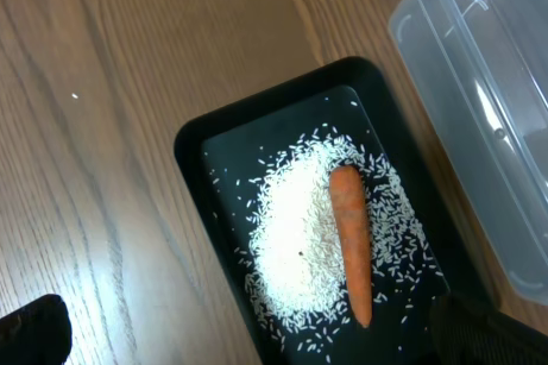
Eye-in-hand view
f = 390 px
- Determine the axial distance between the fingertips and the black tray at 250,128.
- About 26.7 centimeters.
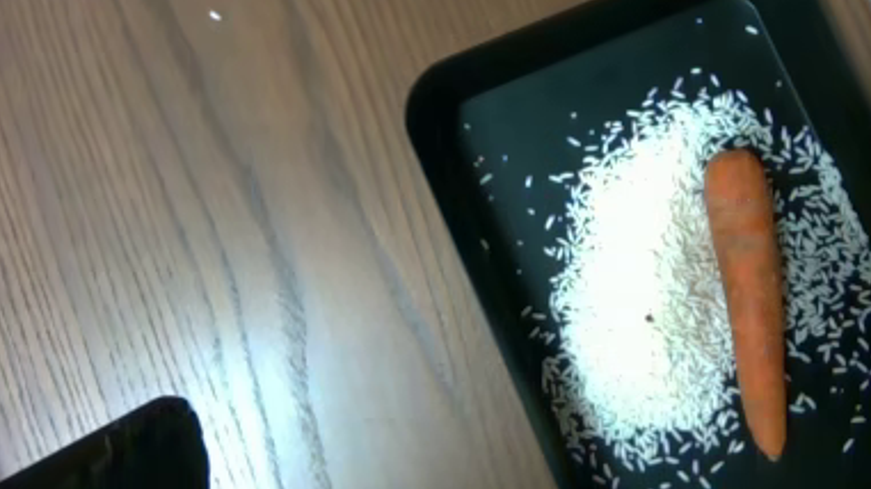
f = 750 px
- Determine the axial distance between the fingertips and the black tray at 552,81.
- About 26.6 centimeters.
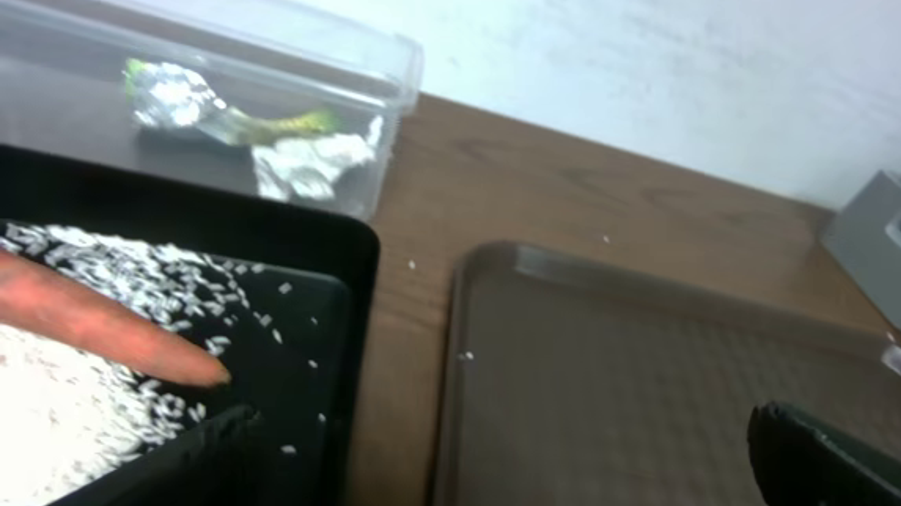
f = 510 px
- Determine the axial distance between the fingertips and the black tray at 316,247.
- About 19.3 centimeters.
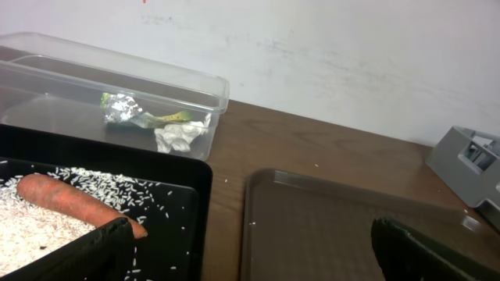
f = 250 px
- Determine the axial distance between the fingertips and the black tray at 48,151.
- About 19.2 centimeters.
